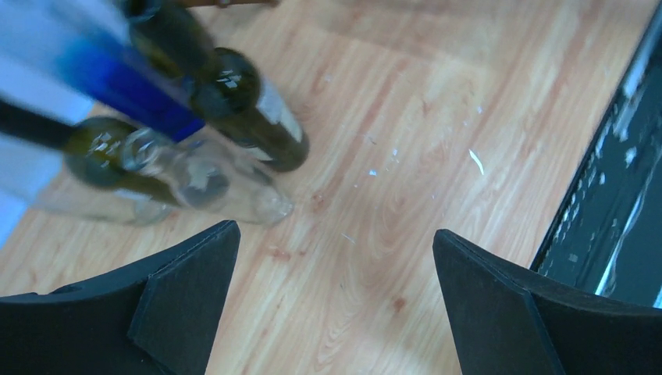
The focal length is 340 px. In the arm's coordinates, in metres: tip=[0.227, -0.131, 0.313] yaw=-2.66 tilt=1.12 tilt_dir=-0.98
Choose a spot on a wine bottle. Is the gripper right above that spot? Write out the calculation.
Wine bottle: at (240, 105)
Where the gripper would land: (386, 259)
Offset right in the picture ≈ -0.116 m
Offset up in the picture ≈ 0.128 m
Picture right, in the arm's axes = (cos(yaw), sin(yaw)) = (cos(-2.66), sin(-2.66)) = (-0.886, -0.463)
Picture up, in the arm's axes = (-sin(yaw), cos(yaw)) = (0.463, -0.886)
Move = offset right * picture right + offset up * picture up = -0.116 * (-0.886, -0.463) + 0.128 * (0.463, -0.886) = (0.162, -0.060) m
Target = tip + move = (0.227, -0.131) + (0.162, -0.060) = (0.389, -0.191) m
Length of the move = sqrt(0.162^2 + (-0.060)^2) = 0.173 m
Lined up (within 0.02 m)? 0.173 >= 0.02, so no
